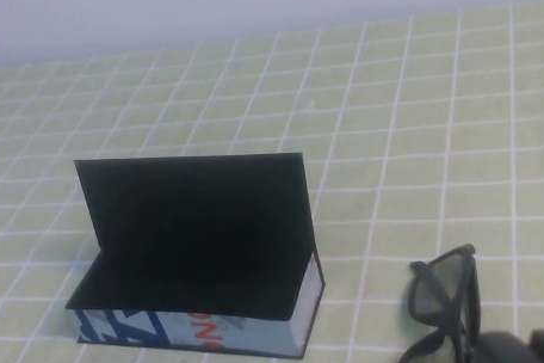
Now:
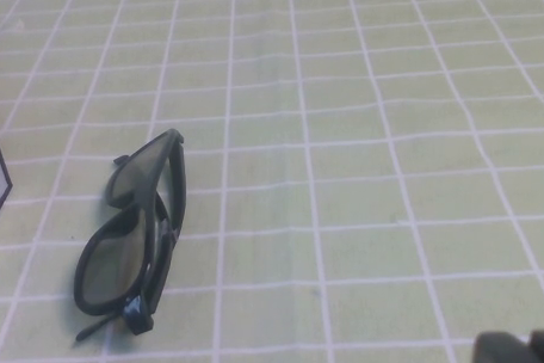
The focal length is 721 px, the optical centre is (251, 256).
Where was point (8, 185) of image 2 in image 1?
[322, 285]
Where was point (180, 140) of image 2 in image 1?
[473, 251]
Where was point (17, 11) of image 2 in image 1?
[306, 86]
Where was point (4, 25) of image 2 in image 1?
[297, 104]
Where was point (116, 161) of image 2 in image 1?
[412, 266]
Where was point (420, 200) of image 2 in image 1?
out of view
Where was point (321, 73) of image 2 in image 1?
out of view
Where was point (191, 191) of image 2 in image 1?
[484, 303]
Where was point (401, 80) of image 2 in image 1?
out of view
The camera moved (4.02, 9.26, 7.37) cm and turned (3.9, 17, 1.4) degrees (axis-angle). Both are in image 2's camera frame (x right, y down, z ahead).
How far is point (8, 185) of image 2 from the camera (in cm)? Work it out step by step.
In image 1: (322, 285)
Lens distortion: small
Without the rotation = (322, 285) rotated by (-3.9, -17, -1.4) degrees = (107, 336)
Disparity in y = 336 - 185 = 151 px
Pixels from centre = 336 - 256 = 80 px
Depth = (focal length * move down - pixels from centre * move ahead) / disparity = (721 * 9.26 - 80 * 7.37) / 151 = (6676.46 - 589.6) / 151 = 6086.86 / 151 = 40.3 cm
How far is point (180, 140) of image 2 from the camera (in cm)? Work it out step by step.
In image 1: (473, 251)
Lens distortion: small
Without the rotation = (473, 251) rotated by (-3.9, -17, -1.4) degrees = (253, 297)
Disparity in y = 297 - 140 = 157 px
Pixels from centre = 297 - 256 = 41 px
Depth = (focal length * move down - pixels from centre * move ahead) / disparity = (721 * 9.26 - 41 * 7.37) / 157 = (6676.46 - 302.17) / 157 = 6374.29 / 157 = 40.6 cm
